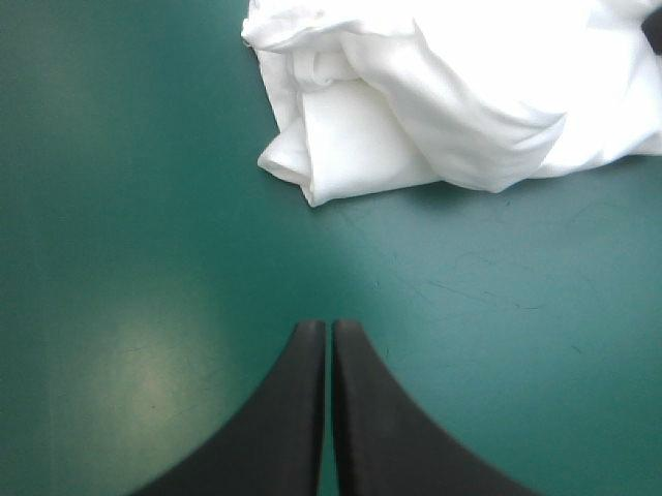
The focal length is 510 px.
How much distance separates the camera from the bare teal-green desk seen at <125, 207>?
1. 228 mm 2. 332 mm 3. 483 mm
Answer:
2.
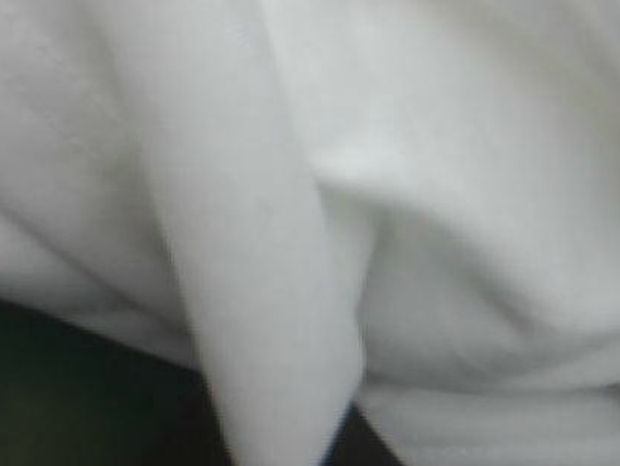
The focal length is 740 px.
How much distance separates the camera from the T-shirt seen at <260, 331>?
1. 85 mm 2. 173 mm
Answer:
1.
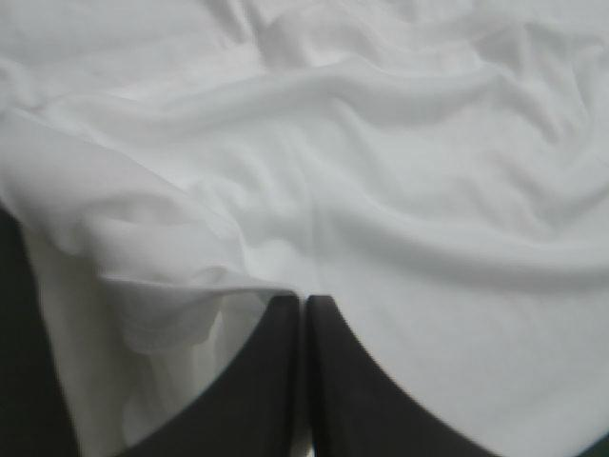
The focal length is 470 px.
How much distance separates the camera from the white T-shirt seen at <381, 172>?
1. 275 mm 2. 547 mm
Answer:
1.
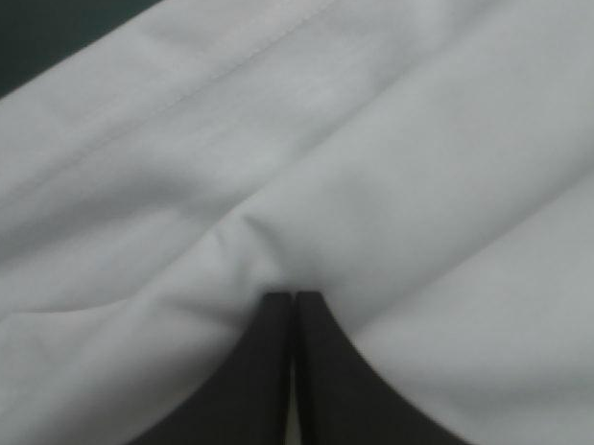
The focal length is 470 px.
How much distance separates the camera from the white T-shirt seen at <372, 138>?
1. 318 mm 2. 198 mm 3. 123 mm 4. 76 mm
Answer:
3.
